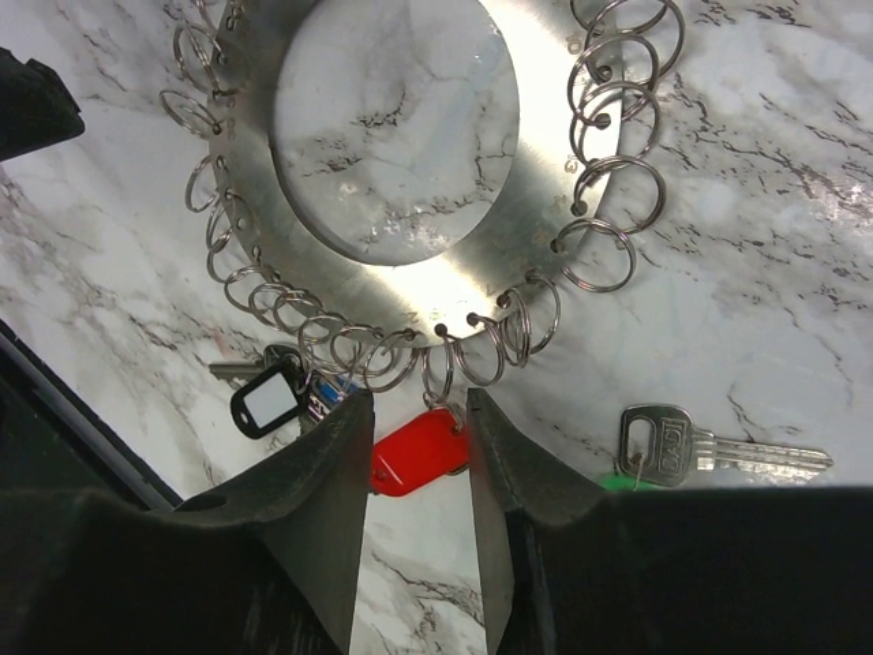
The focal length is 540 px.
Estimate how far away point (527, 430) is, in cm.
17.3
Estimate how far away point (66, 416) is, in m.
0.288
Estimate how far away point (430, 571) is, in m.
0.204
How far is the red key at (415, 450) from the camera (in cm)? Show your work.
Real size ~ 2.2 cm
Edges: (404, 426), (429, 482)
Size in the image = sqrt((429 - 404)**2 + (482 - 426)**2) = 61 px
Distance from the camera = focal length * real size / size in the image = 540 * 2.2 / 61 = 19.5 cm
